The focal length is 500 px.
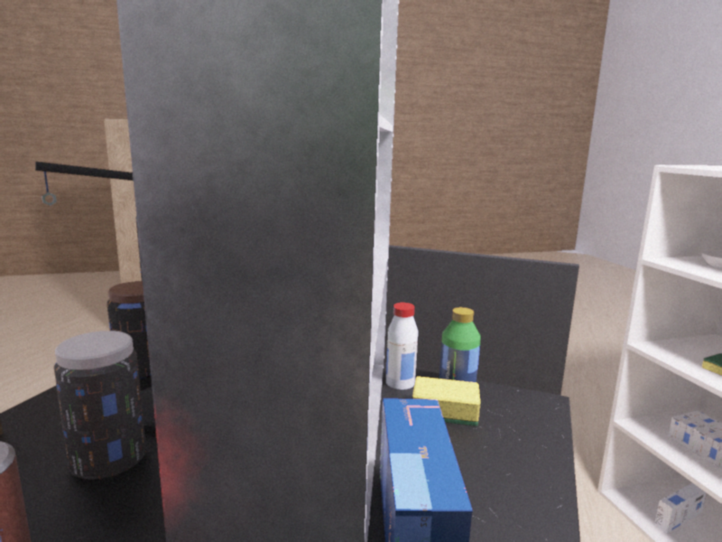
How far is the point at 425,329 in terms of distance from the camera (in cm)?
112.3

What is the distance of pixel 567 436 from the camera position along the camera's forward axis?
0.66 metres

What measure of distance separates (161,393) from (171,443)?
0.04 meters

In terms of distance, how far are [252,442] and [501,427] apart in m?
0.41

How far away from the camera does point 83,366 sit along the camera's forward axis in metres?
0.52

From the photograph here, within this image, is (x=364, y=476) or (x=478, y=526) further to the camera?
(x=478, y=526)

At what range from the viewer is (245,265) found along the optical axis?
35.2cm

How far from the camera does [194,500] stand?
0.41 metres

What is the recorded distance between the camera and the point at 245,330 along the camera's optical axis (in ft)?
1.20

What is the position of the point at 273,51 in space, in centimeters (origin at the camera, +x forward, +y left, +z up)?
(31.4, 5.4, 13.7)

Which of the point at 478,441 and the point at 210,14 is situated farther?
the point at 478,441

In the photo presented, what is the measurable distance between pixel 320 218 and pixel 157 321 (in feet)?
0.48

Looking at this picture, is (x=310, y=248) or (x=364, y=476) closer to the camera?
(x=310, y=248)

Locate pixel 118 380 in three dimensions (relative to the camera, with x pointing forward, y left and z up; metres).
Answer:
(0.539, 0.260, -0.118)

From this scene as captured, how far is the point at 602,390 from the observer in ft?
7.00

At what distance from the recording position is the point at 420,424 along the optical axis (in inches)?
20.11

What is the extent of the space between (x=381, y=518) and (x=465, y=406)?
0.702 ft
